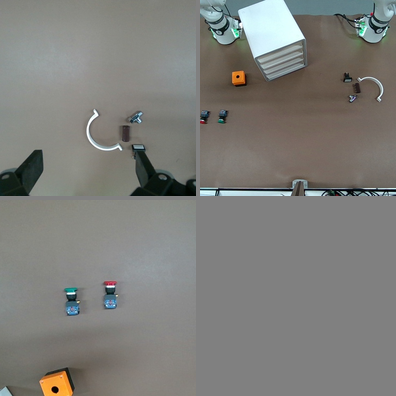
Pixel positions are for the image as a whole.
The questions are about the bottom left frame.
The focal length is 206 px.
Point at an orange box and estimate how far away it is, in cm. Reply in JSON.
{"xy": [57, 386], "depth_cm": 59.5}
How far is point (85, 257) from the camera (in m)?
0.596
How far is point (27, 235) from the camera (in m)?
0.586
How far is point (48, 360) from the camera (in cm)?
64.7
